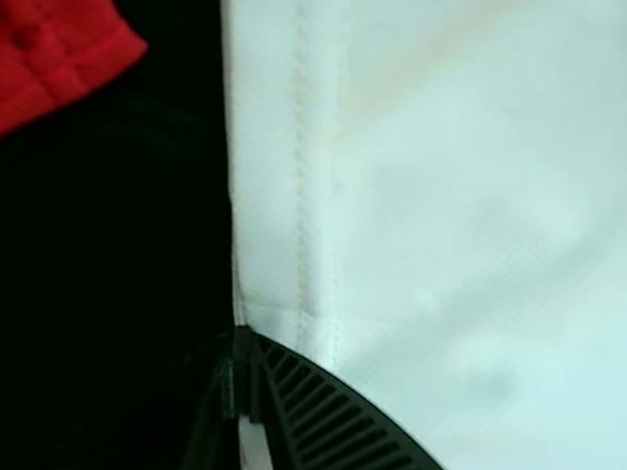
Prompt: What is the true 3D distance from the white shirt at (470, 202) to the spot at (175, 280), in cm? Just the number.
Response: 7.4

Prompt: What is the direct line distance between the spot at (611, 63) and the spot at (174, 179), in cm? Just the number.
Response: 10.4

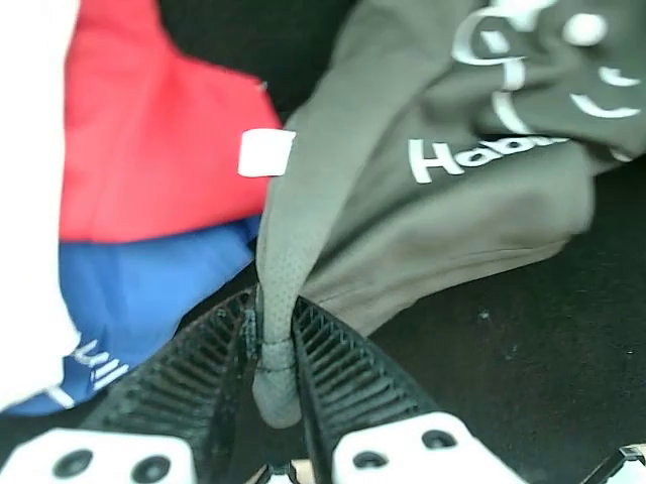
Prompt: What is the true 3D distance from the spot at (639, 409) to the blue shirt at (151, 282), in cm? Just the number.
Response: 27.1

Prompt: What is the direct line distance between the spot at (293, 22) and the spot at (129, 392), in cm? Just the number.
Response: 17.8

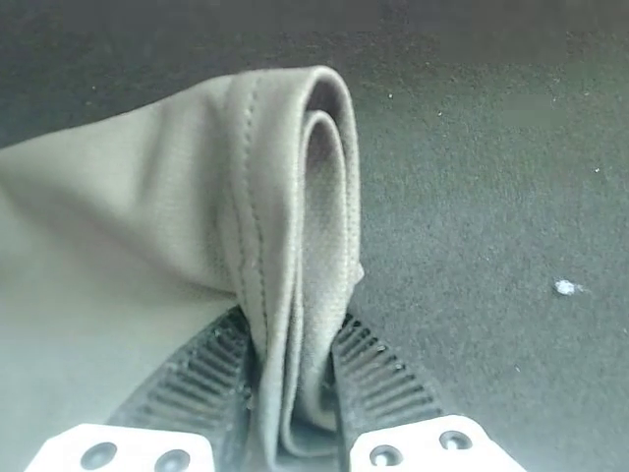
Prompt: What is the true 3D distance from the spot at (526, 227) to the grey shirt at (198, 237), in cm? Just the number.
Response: 13.7

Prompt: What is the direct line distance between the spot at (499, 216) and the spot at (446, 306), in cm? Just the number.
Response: 4.7

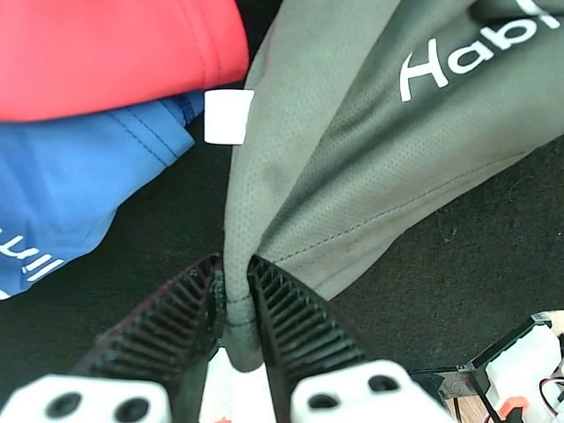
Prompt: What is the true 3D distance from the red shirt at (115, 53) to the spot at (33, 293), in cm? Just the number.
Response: 16.1

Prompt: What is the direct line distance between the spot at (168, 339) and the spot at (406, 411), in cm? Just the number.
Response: 5.2

